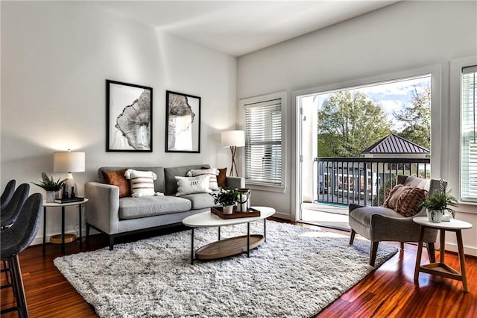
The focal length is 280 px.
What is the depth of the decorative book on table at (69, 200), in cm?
313.4
